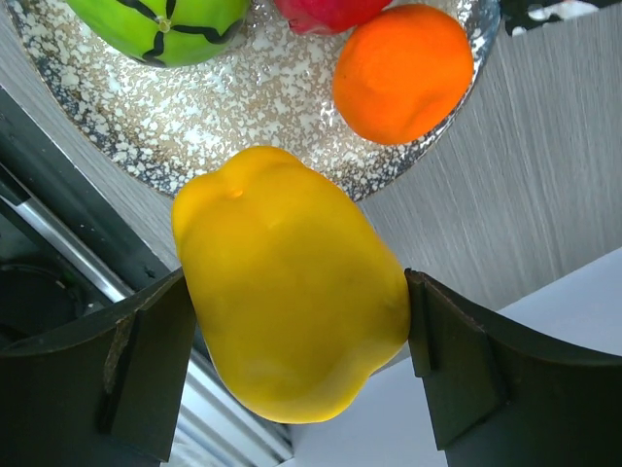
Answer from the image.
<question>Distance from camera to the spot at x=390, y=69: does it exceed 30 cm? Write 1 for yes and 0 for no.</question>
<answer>0</answer>
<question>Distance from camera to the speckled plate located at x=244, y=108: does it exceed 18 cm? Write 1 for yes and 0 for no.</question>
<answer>1</answer>
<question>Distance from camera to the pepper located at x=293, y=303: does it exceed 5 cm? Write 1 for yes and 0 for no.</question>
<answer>1</answer>
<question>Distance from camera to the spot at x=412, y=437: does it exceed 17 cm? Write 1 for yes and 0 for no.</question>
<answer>1</answer>
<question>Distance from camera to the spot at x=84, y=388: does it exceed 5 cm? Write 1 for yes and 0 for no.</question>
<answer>1</answer>
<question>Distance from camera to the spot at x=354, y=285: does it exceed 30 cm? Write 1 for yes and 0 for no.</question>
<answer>0</answer>
